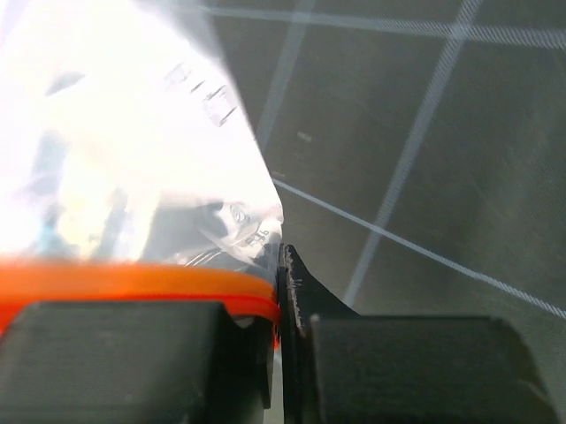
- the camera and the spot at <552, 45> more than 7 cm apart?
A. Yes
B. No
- A.
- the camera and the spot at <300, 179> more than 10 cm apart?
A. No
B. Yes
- B.
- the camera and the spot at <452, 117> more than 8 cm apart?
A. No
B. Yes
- B.
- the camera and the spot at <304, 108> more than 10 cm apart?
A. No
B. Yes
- B.
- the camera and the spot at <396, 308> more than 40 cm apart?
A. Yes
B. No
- B.
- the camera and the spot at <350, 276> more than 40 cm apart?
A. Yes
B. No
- B.
